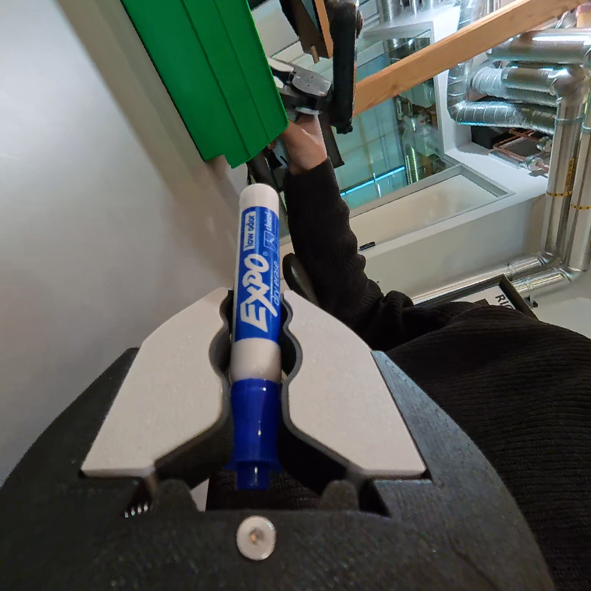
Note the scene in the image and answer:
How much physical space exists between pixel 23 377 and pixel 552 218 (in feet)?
11.478

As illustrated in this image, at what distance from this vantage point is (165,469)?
5.9 centimetres

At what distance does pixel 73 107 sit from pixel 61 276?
109 millimetres

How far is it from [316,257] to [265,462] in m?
0.421

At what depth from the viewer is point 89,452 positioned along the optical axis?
0.060 meters

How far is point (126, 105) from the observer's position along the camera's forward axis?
0.765ft

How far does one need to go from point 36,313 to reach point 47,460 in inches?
2.72

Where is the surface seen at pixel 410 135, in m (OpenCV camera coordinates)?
(1.686, -2.403, 5.384)

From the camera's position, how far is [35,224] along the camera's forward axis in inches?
4.66

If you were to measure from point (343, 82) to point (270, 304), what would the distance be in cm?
40.1

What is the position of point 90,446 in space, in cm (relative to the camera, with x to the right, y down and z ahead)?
(-4.3, 3.2, 6.1)

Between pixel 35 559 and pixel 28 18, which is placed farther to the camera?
pixel 28 18

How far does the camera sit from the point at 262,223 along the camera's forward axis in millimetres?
134

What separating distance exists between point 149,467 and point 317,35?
188.5 cm

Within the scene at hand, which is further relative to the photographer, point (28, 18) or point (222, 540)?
point (28, 18)

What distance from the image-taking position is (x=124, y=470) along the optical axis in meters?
0.057

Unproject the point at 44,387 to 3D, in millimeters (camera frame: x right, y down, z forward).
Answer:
(-84, 31, 98)

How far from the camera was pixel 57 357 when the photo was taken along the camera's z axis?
0.106m

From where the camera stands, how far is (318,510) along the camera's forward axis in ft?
0.178

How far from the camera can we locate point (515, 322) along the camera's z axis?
38.7cm
